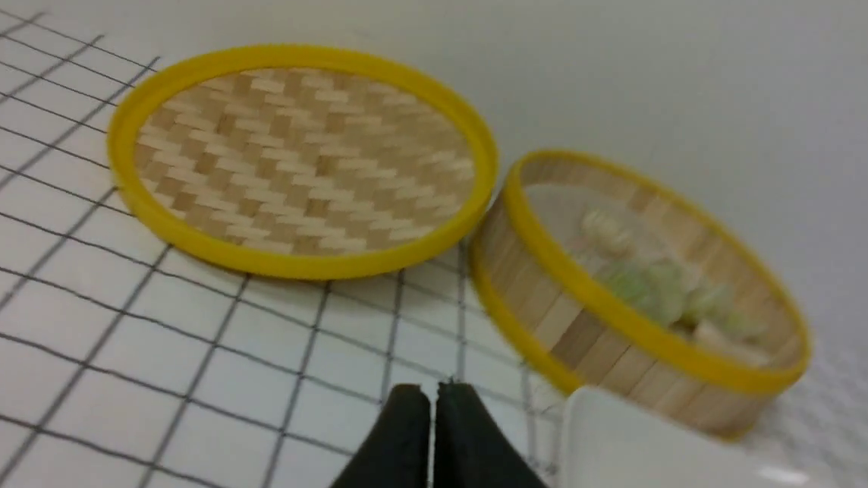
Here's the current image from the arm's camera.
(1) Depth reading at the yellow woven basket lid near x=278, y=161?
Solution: Somewhere near 48.9 cm.
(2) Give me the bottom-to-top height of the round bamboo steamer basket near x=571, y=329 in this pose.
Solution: Its top is 8.1 cm up.
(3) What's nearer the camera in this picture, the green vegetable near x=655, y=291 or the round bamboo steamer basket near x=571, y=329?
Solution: I'd say the round bamboo steamer basket.
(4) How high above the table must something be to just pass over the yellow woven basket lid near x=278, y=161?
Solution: It reaches 8.7 cm.
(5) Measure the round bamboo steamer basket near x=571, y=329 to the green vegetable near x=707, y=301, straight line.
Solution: 18.3 cm
